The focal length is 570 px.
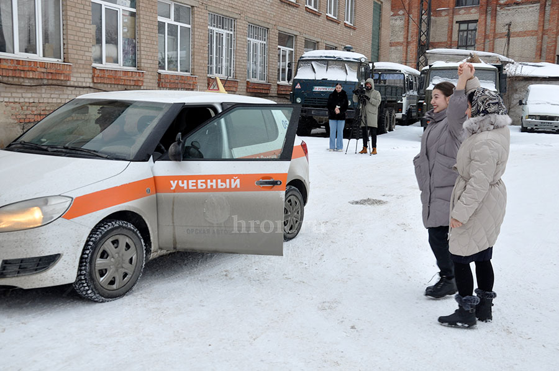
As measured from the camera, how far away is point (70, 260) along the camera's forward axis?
158 inches

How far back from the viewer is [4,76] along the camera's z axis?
38.0ft

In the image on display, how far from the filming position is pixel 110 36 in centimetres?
1452

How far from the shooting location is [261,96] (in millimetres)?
21531

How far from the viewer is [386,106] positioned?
2134cm

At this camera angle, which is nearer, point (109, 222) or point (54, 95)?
point (109, 222)

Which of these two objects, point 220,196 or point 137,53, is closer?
point 220,196

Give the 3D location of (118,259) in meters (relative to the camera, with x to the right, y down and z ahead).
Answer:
(-1.21, 0.56, 4.33)

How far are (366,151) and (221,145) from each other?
10209 mm

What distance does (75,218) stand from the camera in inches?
158

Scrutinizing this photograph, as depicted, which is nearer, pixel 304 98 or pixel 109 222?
pixel 109 222

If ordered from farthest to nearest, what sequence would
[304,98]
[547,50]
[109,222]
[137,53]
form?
[547,50], [304,98], [137,53], [109,222]

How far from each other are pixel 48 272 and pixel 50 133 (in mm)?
1576

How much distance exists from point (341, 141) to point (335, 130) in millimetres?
382

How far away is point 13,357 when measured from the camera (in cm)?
340

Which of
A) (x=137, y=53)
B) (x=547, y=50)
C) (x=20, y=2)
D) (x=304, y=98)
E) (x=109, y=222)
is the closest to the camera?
(x=109, y=222)

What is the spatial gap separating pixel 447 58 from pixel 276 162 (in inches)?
859

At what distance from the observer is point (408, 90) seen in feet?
85.8

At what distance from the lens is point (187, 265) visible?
533cm

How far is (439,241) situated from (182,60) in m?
14.2

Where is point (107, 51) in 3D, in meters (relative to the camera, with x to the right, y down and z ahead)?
(-4.32, -3.37, 14.42)

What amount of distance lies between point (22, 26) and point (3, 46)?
0.68m

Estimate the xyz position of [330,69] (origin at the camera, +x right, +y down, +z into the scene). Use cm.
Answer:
(171, -386, 1916)
